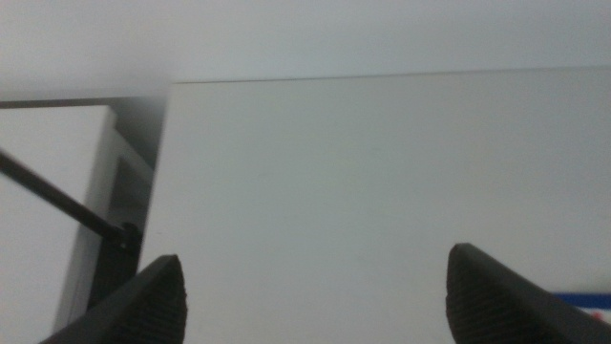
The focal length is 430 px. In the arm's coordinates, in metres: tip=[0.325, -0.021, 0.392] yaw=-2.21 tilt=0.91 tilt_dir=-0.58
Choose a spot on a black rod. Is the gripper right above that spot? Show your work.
Black rod: at (15, 171)
Spot straight below the gripper: below the image
Error right in the image ≈ -0.292 m
Error up in the image ≈ 0.178 m
Image right, in the arm's axes = (cos(yaw), sin(yaw)) = (cos(-2.21), sin(-2.21)) = (-0.597, -0.803)
Image up, in the arm's axes = (-sin(yaw), cos(yaw)) = (0.803, -0.597)
Move = error right × image right + error up × image up = -0.292 × (-0.597, -0.803) + 0.178 × (0.803, -0.597) = (0.317, 0.128) m
Goal = tip + move = (0.325, -0.021) + (0.317, 0.128) = (0.642, 0.107) m
Distance to move = √(0.317² + 0.128²) = 0.342 m
Lined up (within 0.02 m)? 0.342 ≥ 0.02, so no
